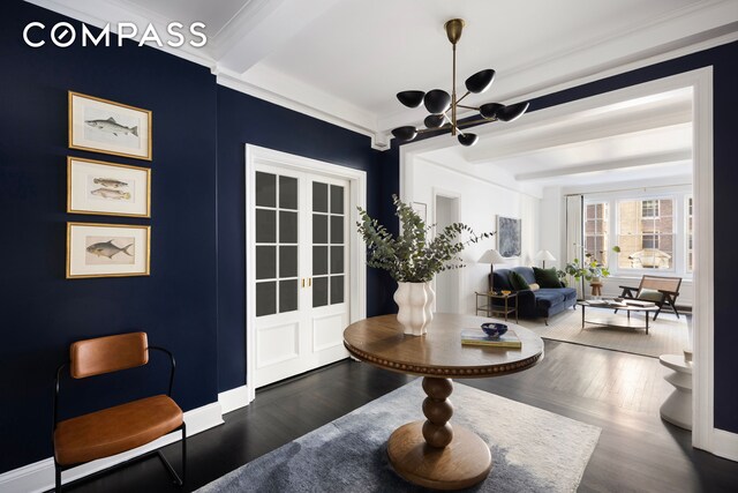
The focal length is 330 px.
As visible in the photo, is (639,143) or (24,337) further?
(639,143)

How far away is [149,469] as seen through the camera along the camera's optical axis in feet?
6.91

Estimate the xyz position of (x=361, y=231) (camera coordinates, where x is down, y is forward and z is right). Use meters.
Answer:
(-0.09, 2.07, -0.05)

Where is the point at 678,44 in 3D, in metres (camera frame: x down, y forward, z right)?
(-1.41, 2.34, 2.16)

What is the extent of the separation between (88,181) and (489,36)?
9.71 feet

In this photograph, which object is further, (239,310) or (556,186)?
(556,186)

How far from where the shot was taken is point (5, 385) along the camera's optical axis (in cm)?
183

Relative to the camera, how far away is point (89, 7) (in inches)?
81.1

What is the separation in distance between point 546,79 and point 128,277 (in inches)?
141

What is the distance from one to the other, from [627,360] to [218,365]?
4617 millimetres

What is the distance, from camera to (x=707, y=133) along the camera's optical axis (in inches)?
89.0

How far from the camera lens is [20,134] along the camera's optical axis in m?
1.87

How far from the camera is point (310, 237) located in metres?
3.69

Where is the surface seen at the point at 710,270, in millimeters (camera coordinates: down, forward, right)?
(164, 2264, 2316)

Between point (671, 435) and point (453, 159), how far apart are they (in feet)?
13.8

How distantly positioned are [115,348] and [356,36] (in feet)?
8.97

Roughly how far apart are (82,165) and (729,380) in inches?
172

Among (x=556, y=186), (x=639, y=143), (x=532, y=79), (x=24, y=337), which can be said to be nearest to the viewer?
(x=24, y=337)

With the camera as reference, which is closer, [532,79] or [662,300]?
[532,79]

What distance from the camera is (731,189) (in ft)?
7.21

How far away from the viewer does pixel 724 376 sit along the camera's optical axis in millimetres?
2227

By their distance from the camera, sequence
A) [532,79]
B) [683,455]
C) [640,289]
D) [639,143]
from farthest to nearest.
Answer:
[640,289]
[639,143]
[532,79]
[683,455]

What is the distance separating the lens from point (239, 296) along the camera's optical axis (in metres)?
2.93
